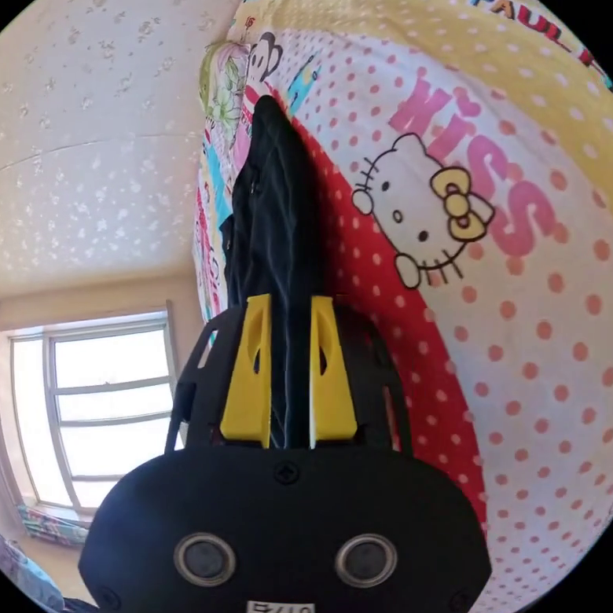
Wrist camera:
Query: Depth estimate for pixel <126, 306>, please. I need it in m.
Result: 1.46m, roughly.
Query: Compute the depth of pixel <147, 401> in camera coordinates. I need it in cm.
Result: The depth is 143cm.
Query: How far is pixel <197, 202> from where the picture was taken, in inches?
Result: 39in, roughly.
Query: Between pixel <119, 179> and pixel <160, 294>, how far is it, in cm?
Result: Somewhere around 111cm.
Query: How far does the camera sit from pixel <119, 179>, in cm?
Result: That's 72cm.
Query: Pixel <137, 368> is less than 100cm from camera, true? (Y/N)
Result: N
